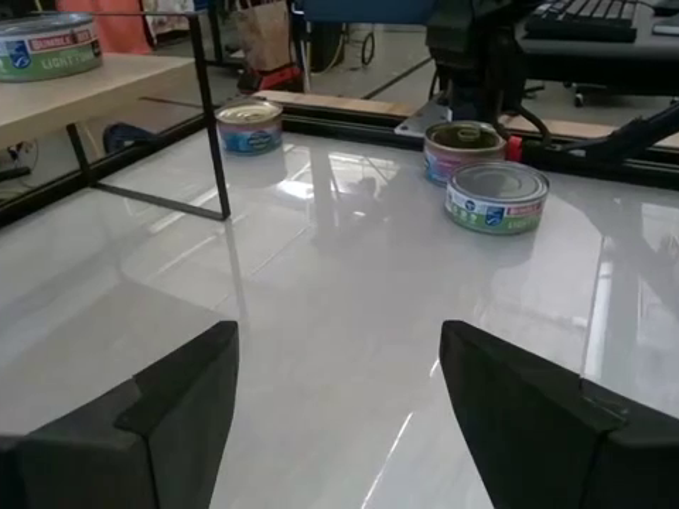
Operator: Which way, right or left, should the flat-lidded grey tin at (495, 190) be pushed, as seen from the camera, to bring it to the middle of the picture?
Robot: left
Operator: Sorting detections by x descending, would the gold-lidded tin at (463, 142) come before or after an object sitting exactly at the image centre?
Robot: before
